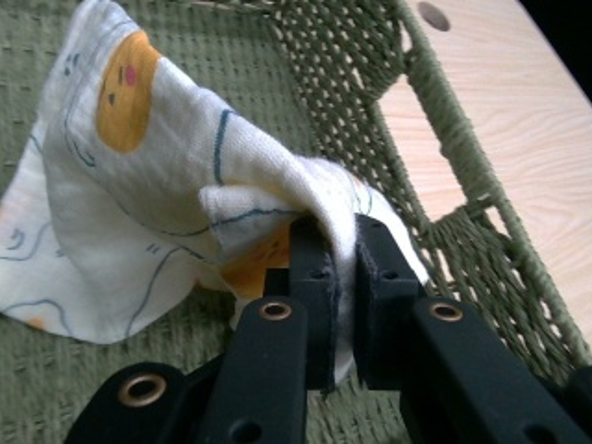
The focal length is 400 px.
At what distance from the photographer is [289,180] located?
0.325 ft

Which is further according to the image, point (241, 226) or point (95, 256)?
point (95, 256)

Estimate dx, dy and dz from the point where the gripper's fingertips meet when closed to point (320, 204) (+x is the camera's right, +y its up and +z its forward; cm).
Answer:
(-0.5, 1.1, -1.5)

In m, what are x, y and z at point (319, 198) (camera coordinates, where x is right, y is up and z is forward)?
(0.006, 0.006, 0.098)

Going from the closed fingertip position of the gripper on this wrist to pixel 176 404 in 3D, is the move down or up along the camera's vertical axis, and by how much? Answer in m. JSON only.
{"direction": "down", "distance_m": 0.018}

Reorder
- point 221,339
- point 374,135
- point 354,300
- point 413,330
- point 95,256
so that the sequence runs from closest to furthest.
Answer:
point 413,330, point 354,300, point 95,256, point 221,339, point 374,135

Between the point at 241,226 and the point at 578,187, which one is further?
the point at 578,187

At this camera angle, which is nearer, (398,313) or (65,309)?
(398,313)

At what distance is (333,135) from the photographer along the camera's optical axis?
0.28m

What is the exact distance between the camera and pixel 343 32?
26.1cm

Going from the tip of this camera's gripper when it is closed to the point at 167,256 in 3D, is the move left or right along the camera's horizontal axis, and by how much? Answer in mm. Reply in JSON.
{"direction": "left", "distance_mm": 71}

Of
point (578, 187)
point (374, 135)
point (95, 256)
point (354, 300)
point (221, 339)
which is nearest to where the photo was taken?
point (354, 300)

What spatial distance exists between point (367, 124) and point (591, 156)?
433 mm

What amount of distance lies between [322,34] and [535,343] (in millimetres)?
230

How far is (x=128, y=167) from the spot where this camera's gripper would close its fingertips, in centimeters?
8.1

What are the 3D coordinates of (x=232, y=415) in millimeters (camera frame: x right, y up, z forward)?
(-8, -24, 50)

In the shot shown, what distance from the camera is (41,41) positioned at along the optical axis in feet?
0.81

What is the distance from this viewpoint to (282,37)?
32.7cm

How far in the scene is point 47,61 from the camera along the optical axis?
24.2 cm

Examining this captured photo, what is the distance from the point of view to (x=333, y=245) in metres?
0.10

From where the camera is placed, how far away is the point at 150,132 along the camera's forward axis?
12.2 cm

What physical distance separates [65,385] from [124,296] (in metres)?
0.04

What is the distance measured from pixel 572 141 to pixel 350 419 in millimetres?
479

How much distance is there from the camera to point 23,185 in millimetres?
201

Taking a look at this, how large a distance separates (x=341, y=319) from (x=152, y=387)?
0.05 metres

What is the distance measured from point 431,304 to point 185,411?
0.154ft

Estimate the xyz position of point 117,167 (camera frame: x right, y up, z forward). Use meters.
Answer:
(-0.064, 0.020, 0.144)
